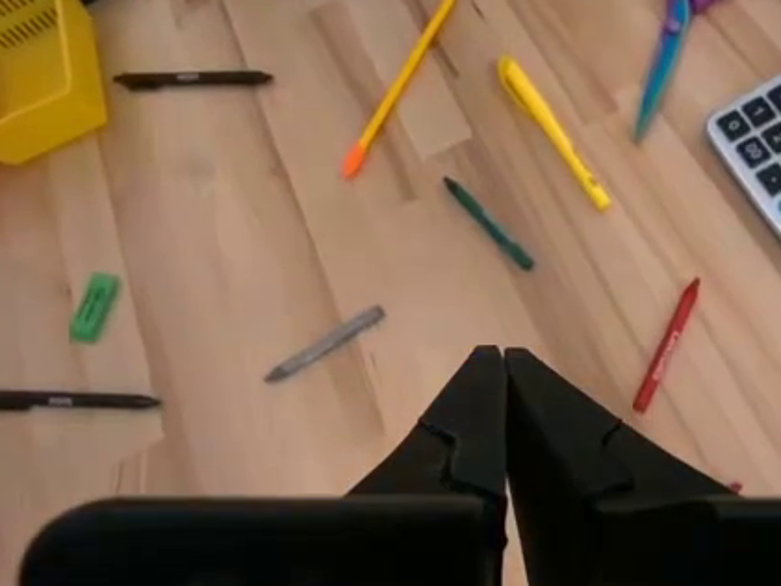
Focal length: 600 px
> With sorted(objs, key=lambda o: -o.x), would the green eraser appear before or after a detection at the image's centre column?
After.
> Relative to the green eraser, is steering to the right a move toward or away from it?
Away from.
